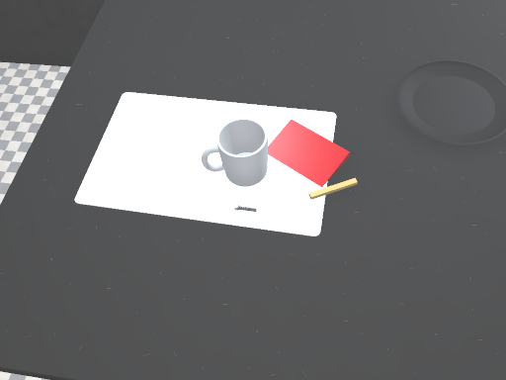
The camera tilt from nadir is 34 deg.
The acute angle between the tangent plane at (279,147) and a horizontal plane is 9 deg.
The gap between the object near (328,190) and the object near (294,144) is 0.7 centimeters.
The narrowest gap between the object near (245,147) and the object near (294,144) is 1.2 centimeters.
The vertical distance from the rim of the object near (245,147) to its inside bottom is 8.4 centimeters.
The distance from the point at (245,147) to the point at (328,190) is 16.7 centimeters.
